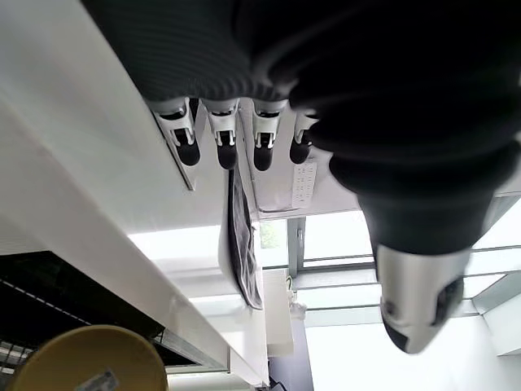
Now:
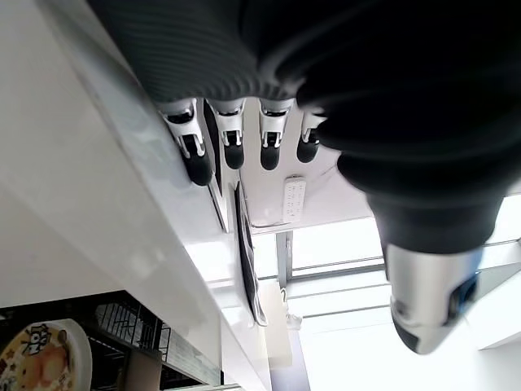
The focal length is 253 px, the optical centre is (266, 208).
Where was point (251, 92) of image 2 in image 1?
on the gripper
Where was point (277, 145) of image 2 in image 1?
moved
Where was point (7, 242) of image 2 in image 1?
out of view
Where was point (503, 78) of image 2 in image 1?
on the gripper
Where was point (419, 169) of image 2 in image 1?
on the gripper
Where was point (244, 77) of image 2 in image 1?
on the gripper
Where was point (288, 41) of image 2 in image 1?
on the gripper
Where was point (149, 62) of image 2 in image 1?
on the gripper
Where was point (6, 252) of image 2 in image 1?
out of view
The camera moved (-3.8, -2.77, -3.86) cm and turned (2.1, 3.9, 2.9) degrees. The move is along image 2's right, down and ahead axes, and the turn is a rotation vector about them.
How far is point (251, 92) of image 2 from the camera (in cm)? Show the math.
Same point in image 1: it moves with the camera, so can't triangulate
Depth ~ 8.3 cm
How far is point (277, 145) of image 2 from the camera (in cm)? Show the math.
Same point in image 1: it moved, so can't triangulate
Depth ~ 15.8 cm
